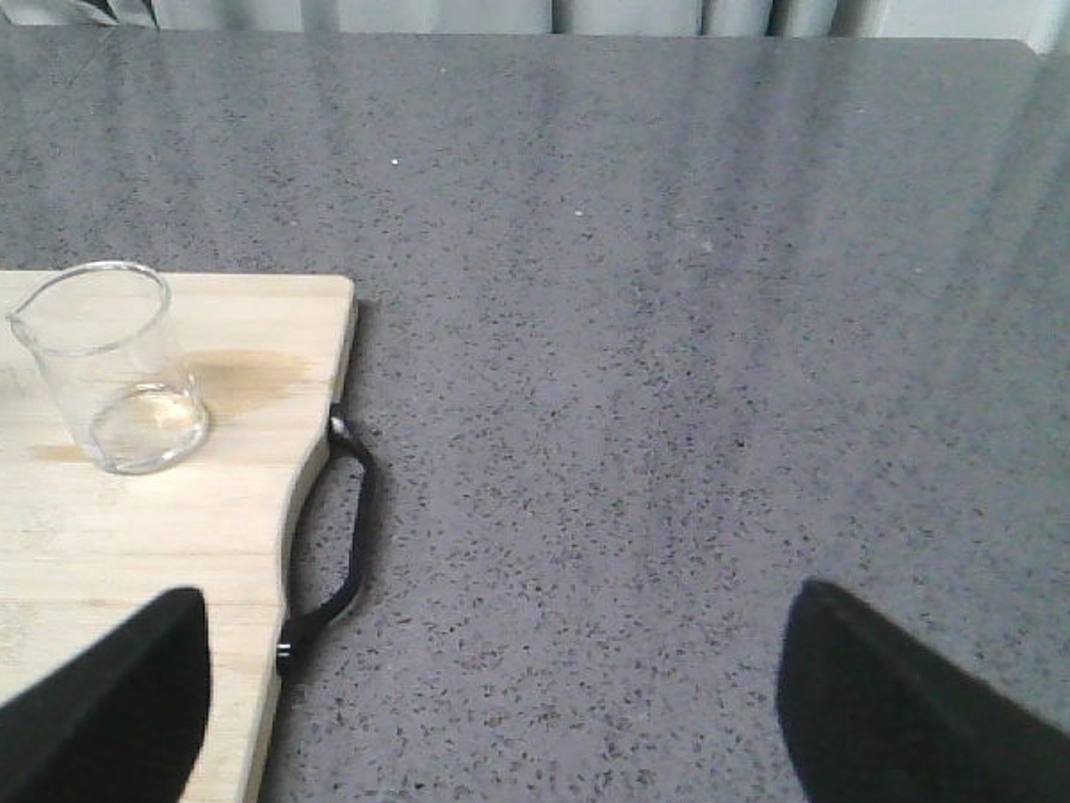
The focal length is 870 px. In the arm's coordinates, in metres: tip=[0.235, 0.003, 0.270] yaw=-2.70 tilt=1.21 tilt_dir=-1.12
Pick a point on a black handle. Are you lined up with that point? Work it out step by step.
Black handle: at (303, 627)
Where the gripper would land if it went straight down: below the image
Offset right in the image ≈ -0.070 m
Offset up in the image ≈ 0.096 m
Image right, in the arm's axes = (cos(yaw), sin(yaw)) = (cos(-2.70), sin(-2.70)) = (-0.904, -0.427)
Image up, in the arm's axes = (-sin(yaw), cos(yaw)) = (0.427, -0.904)
Move = offset right · image right + offset up · image up = -0.070 · (-0.904, -0.427) + 0.096 · (0.427, -0.904) = (0.104, -0.057) m
New position = tip + move = (0.235, 0.003) + (0.104, -0.057) = (0.339, -0.054) m
Length of the move = √(0.104² + (-0.057)²) = 0.119 m
Lined up (within 0.02 m)? 0.119 ≥ 0.02, so no
